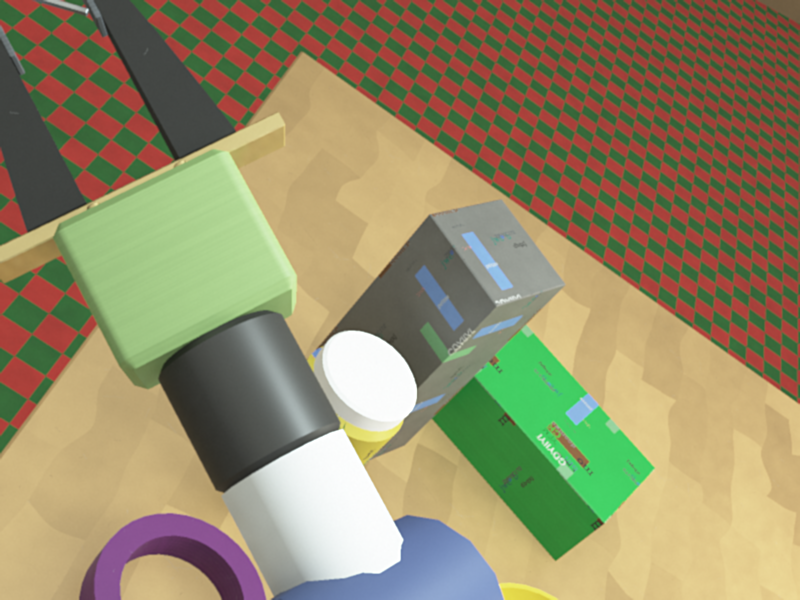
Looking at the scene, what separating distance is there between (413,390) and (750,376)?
595 millimetres

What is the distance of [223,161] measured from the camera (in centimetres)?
43.5

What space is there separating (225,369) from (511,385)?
1.676 feet

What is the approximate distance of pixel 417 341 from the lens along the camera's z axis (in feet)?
2.524

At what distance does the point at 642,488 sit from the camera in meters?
1.016

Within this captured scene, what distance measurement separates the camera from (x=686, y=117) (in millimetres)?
3123

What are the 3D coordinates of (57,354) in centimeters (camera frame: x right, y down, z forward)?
(-45.1, 7.2, 161.3)

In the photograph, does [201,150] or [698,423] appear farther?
[698,423]

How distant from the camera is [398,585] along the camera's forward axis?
408mm

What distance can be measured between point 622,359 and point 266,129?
0.717 meters

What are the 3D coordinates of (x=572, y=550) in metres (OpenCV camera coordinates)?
(0.130, 0.189, 0.925)

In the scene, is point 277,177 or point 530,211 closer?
point 277,177

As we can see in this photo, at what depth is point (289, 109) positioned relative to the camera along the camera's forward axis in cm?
107.7

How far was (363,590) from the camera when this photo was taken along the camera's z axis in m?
0.402

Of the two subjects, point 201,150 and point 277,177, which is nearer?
point 201,150

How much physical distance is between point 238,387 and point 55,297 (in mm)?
1318

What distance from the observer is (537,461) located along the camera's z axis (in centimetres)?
88.6

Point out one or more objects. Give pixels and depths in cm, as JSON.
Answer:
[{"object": "box", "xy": [453, 302], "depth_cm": 74.4}]
